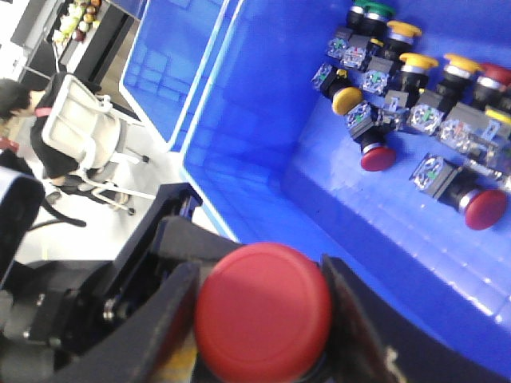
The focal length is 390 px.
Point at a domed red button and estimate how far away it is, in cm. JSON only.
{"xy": [264, 309], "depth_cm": 9.6}
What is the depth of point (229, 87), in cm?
48.2
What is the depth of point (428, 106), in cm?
35.2
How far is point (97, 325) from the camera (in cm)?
15.8
